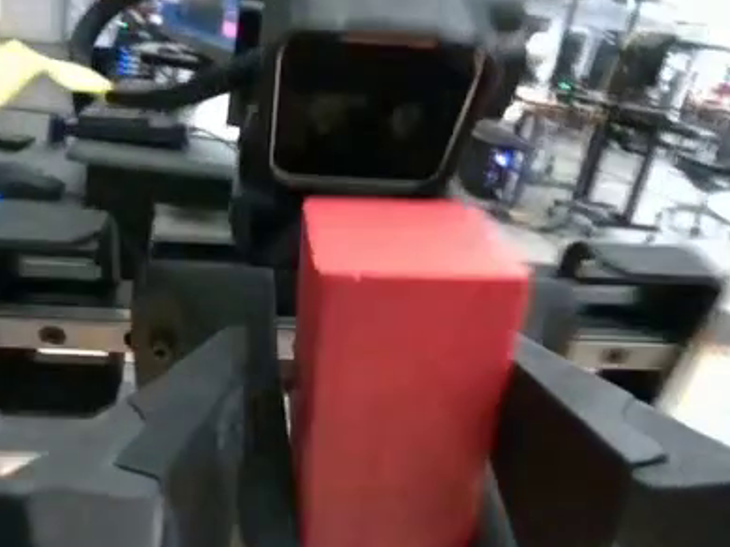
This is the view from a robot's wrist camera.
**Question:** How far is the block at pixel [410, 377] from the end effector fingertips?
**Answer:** 1.0 inches

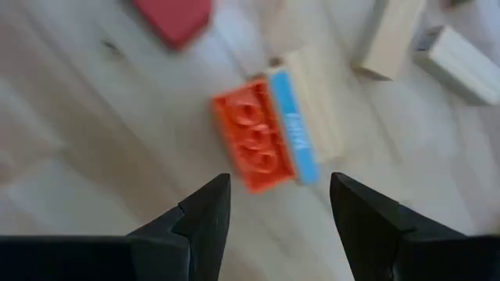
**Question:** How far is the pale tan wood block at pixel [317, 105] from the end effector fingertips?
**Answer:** 3.4 inches

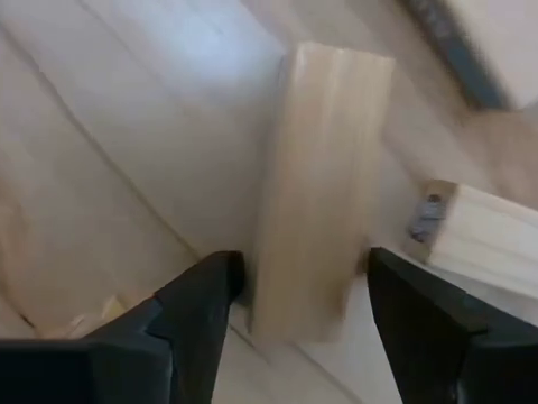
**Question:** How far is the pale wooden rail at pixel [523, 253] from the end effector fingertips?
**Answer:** 2.5 inches

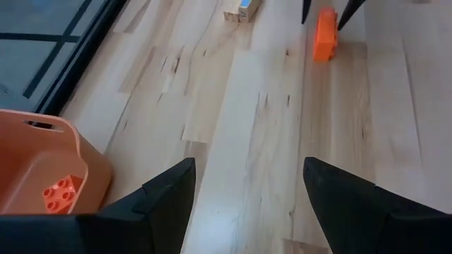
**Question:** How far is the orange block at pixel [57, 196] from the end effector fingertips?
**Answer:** 9.4 inches

